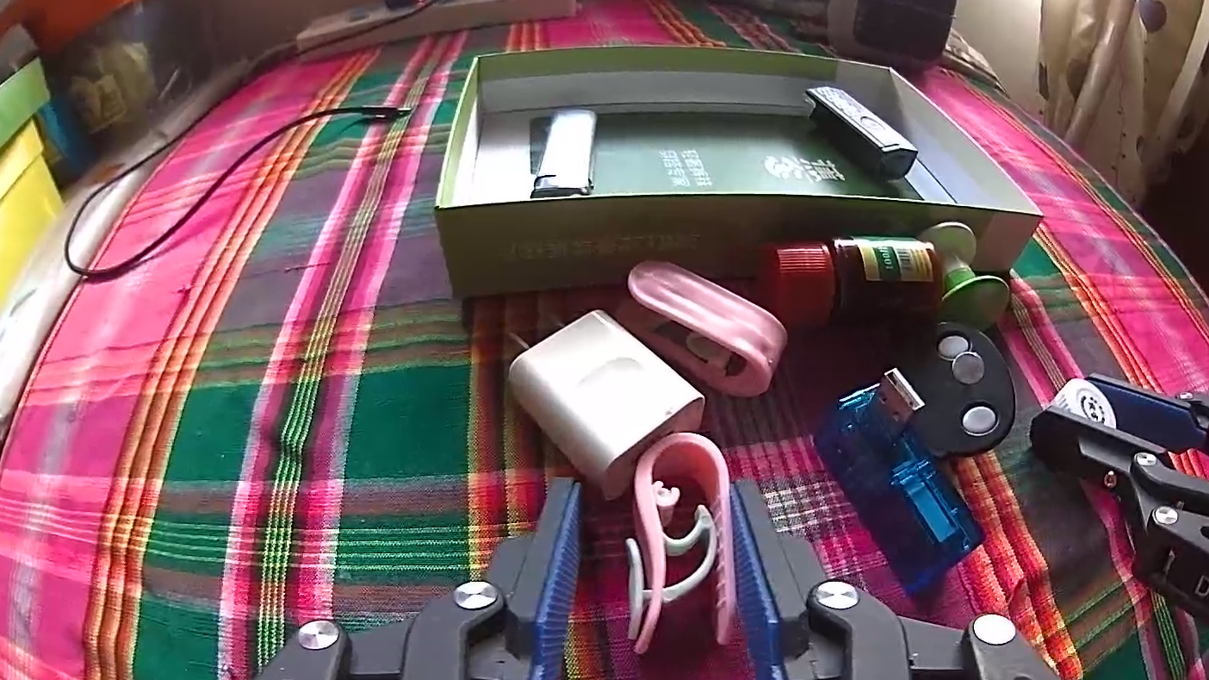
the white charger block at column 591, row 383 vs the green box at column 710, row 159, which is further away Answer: green box
